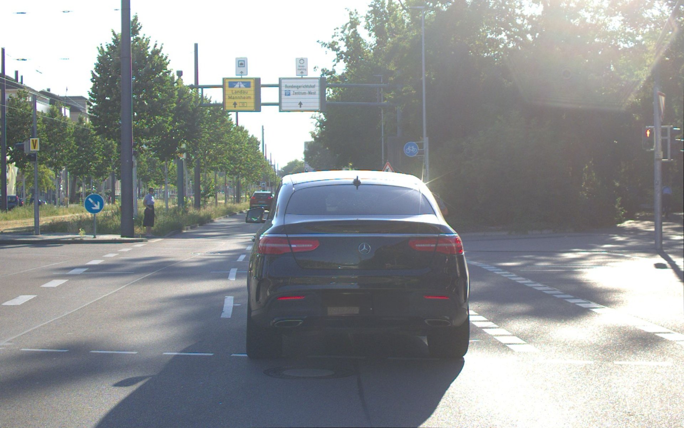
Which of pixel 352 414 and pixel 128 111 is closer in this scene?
pixel 352 414

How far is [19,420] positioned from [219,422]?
4.44ft

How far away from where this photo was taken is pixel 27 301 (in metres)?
16.9

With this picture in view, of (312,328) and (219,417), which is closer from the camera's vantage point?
(219,417)

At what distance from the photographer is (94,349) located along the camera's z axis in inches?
468

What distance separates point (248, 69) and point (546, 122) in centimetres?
2042

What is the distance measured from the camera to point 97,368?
418 inches

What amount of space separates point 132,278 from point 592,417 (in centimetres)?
1342

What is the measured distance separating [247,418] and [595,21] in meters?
50.8

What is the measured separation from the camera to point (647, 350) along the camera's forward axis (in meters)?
12.1

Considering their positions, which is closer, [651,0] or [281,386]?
[281,386]

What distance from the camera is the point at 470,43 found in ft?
200

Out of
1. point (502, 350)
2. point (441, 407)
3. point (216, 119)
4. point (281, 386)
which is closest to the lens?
point (441, 407)

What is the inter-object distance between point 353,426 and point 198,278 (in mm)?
13215

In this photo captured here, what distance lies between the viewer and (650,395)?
31.2 ft

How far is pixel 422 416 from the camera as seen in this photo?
8.62 metres

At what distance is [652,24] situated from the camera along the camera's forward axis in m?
60.8

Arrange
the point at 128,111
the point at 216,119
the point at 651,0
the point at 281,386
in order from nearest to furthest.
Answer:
the point at 281,386
the point at 128,111
the point at 651,0
the point at 216,119

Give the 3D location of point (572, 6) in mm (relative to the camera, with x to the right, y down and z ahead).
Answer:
(10927, -9486, 57384)

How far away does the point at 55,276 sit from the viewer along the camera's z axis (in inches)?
841

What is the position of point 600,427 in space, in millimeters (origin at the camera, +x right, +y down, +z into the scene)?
(1777, 1474, 8310)

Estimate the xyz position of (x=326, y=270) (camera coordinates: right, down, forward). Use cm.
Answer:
(-11, 49, 992)

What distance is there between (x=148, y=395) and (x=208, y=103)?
52.6 m
